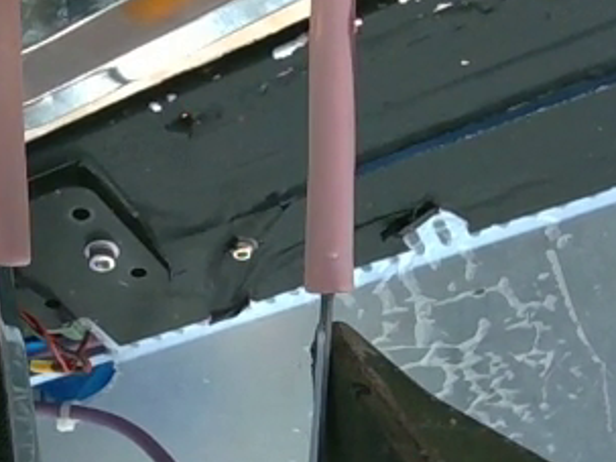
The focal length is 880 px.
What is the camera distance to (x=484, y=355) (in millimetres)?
423

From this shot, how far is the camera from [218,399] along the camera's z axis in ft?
1.41

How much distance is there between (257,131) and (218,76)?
0.03m

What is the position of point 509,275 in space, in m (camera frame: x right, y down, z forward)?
(0.080, 0.018, 0.376)

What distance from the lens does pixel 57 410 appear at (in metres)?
0.41

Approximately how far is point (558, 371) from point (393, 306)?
0.349 ft

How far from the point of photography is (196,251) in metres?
0.34

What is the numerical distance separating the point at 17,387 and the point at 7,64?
1.96 inches

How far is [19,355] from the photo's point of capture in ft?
0.44

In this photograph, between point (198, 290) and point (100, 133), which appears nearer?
point (100, 133)

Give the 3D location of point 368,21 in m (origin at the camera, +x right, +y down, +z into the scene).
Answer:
(0.017, -0.063, 0.271)

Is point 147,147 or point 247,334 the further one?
point 247,334

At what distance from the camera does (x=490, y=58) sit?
0.949ft

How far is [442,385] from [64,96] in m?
0.25

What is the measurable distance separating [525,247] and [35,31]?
0.681 feet

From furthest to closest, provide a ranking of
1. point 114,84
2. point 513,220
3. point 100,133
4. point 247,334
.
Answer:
point 247,334 > point 513,220 > point 100,133 > point 114,84

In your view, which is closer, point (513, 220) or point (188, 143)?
point (188, 143)

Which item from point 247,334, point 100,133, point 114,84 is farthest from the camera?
point 247,334

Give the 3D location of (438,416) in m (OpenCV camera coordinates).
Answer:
(0.015, 0.022, 0.107)

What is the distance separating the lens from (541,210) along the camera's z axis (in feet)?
1.13

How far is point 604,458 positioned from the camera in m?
0.53

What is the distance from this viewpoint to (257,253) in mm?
340

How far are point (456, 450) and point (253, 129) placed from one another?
8.42 inches
